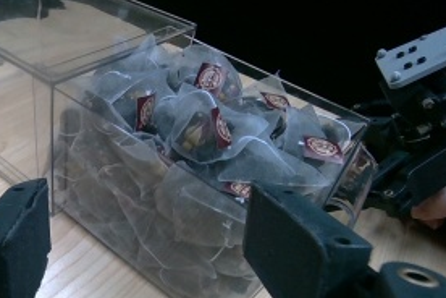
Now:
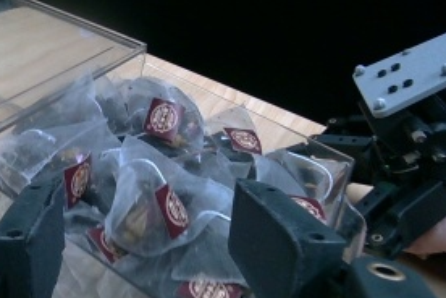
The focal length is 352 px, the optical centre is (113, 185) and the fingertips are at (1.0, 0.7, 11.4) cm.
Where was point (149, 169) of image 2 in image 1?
[204, 98]
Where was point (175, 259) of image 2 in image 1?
[219, 170]
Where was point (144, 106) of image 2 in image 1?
[193, 71]
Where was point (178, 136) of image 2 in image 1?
[221, 94]
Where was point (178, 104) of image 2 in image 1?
[223, 68]
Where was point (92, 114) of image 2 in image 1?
[154, 68]
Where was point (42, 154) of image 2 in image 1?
[119, 88]
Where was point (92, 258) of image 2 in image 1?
[158, 159]
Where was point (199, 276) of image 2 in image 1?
[238, 180]
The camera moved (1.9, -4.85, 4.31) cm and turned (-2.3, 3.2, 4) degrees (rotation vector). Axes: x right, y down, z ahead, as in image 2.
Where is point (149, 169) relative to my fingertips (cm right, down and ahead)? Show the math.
In image 1: (204, 98)
Lens distortion: small
Without the rotation = (204, 98) rotated by (2.3, -3.2, -4) degrees = (177, 79)
Shift in y = 79 - 169 = -90 px
Pixels from centre = 79 - 185 = -106 px
Depth = (focal length · move down - pixels from centre · move ahead) / shift = (352 · (-4.85) - (-106) · 4.31) / (-90) = (-1707.2 - (-456.86)) / (-90) = -1250.34 / (-90) = 13.9 cm
Right of the camera = (x - centre x) · depth / focal length = (149 - 113) · 13.9 / 352 = 1.4 cm
Down from the camera = (y - centre y) · depth / focal length = (169 - 185) · 13.9 / 352 = -0.6 cm
From the fingertips = (right, down, depth) - fingertips = (1.4, -0.6, 13.9) - (1.0, 0.7, 11.4) = (0.4, -1.3, 2.5) cm
If I closed now, would that point be between the fingertips? no
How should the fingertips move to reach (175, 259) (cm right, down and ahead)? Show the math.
In image 1: (219, 170)
Lens distortion: small
Without the rotation = (219, 170) rotated by (2.3, -3.2, -4) degrees = (196, 150)
Shift in y = 150 - 259 = -109 px
Pixels from centre = 150 - 185 = -35 px
Depth = (focal length · move down - pixels from centre · move ahead) / shift = (352 · (-4.85) - (-35) · 4.31) / (-109) = (-1707.2 - (-150.85)) / (-109) = -1556.35 / (-109) = 14.3 cm
Right of the camera = (x - centre x) · depth / focal length = (175 - 113) · 14.3 / 352 = 2.5 cm
Down from the camera = (y - centre y) · depth / focal length = (259 - 185) · 14.3 / 352 = 3.0 cm
From the fingertips = (right, down, depth) - fingertips = (2.5, 3.0, 14.3) - (1.0, 0.7, 11.4) = (1.5, 2.3, 2.9) cm
If I closed now, would that point be between the fingertips? no
